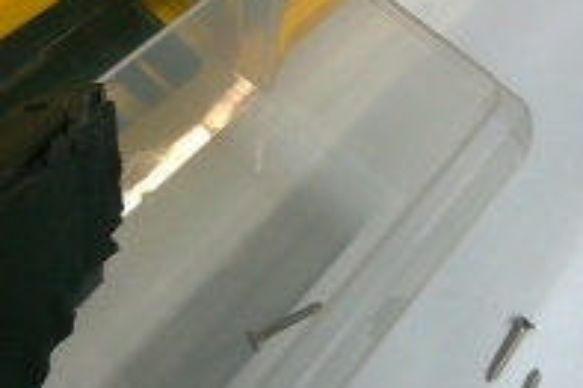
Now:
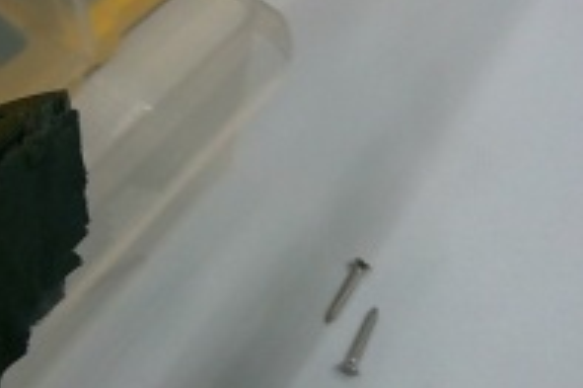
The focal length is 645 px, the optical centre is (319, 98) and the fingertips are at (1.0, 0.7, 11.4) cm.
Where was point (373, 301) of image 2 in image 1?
[535, 363]
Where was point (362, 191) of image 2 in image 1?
[525, 241]
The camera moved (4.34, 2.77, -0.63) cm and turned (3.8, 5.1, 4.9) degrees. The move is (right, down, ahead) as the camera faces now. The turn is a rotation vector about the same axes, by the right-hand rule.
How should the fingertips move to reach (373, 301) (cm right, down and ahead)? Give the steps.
In image 1: (535, 363)
Lens distortion: small
Without the rotation = (535, 363) rotated by (-3.8, -5.1, -4.9) degrees = (502, 389)
Shift in x = 502 - 373 = 129 px
Pixels from centre = 502 - 319 = 183 px
Depth = (focal length * move right - pixels from centre * move ahead) / shift = (645 * 4.34 - 183 * (-0.63)) / 129 = (2799.3 - (-115.29)) / 129 = 2914.59 / 129 = 22.6 cm
Right of the camera = (x - centre x) * depth / focal length = (373 - 319) * 22.6 / 645 = 1.9 cm
Down from the camera = (y - centre y) * depth / focal length = (301 - 98) * 22.6 / 645 = 7.1 cm
From the fingertips = (right, down, depth) - fingertips = (1.9, 7.1, 22.6) - (1.0, 0.7, 11.4) = (0.9, 6.4, 11.2) cm
Would the fingertips close on that exact spot? no
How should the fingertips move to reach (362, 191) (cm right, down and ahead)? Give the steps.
In image 1: (525, 241)
Lens distortion: small
Without the rotation = (525, 241) rotated by (-3.8, -5.1, -4.9) degrees = (479, 267)
Shift in x = 479 - 362 = 117 px
Pixels from centre = 479 - 319 = 160 px
Depth = (focal length * move right - pixels from centre * move ahead) / shift = (645 * 4.34 - 160 * (-0.63)) / 117 = (2799.3 - (-100.8)) / 117 = 2900.1 / 117 = 24.8 cm
Right of the camera = (x - centre x) * depth / focal length = (362 - 319) * 24.8 / 645 = 1.7 cm
Down from the camera = (y - centre y) * depth / focal length = (191 - 98) * 24.8 / 645 = 3.6 cm
From the fingertips = (right, down, depth) - fingertips = (1.7, 3.6, 24.8) - (1.0, 0.7, 11.4) = (0.7, 2.9, 13.4) cm
Would the fingertips close on that exact spot? no
